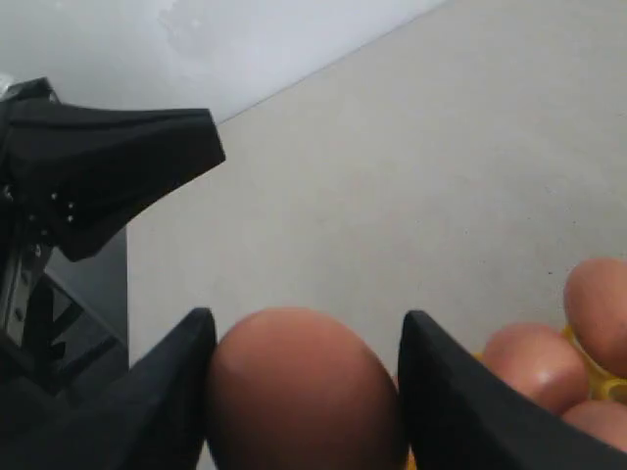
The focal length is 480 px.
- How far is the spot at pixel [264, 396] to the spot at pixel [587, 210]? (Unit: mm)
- Approximately 317 millimetres
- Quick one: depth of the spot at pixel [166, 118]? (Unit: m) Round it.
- Approximately 0.19 metres
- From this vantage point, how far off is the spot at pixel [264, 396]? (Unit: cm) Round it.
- Approximately 9 centimetres
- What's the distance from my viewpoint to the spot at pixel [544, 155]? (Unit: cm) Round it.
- Approximately 39 centimetres
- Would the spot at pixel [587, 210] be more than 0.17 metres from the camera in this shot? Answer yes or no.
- Yes
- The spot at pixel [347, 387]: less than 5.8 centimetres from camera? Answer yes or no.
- No
